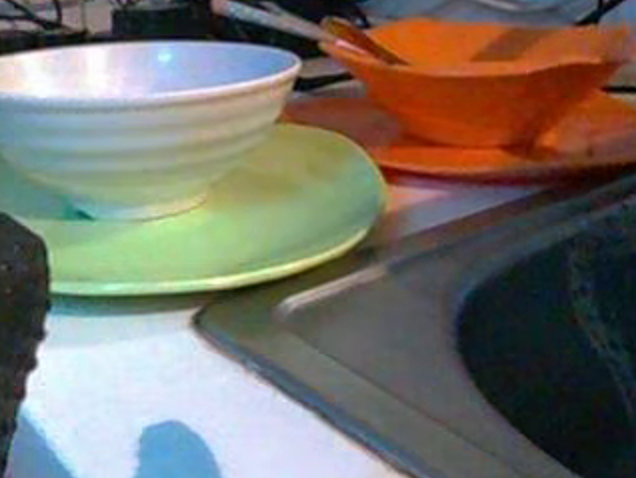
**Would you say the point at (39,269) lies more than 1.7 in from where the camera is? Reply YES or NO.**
YES

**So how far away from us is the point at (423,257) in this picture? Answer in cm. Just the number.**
32.4

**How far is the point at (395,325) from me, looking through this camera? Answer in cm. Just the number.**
27.4

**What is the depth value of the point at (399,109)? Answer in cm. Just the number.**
45.4

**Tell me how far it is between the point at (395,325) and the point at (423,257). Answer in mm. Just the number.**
57

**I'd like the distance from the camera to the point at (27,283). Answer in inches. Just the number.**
3.5

